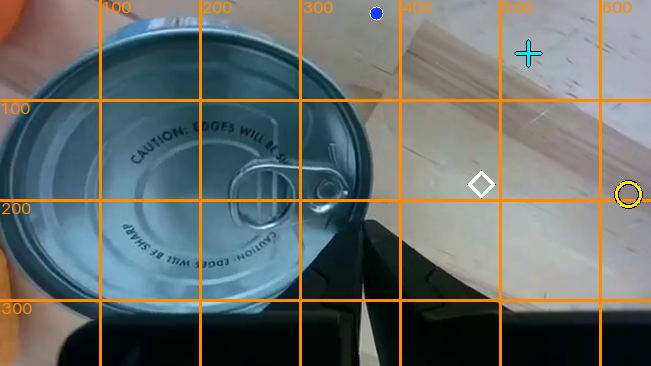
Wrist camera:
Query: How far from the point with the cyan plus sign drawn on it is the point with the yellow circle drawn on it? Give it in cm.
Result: About 6.5 cm
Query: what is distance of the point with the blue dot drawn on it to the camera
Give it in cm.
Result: About 11.4 cm
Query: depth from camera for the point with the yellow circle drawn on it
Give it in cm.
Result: About 12.8 cm
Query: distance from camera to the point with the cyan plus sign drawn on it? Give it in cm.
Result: About 11.4 cm
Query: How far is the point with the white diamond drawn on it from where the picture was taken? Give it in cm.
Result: About 13.1 cm
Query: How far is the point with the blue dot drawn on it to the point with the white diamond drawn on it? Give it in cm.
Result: About 7.0 cm
